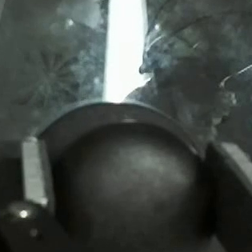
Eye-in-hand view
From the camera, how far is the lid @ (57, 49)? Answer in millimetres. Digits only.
212
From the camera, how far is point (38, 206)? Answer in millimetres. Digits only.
127
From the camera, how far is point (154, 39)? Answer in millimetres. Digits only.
219
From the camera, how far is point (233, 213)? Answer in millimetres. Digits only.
158
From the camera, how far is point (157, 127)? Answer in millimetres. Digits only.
172
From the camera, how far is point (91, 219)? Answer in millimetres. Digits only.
155
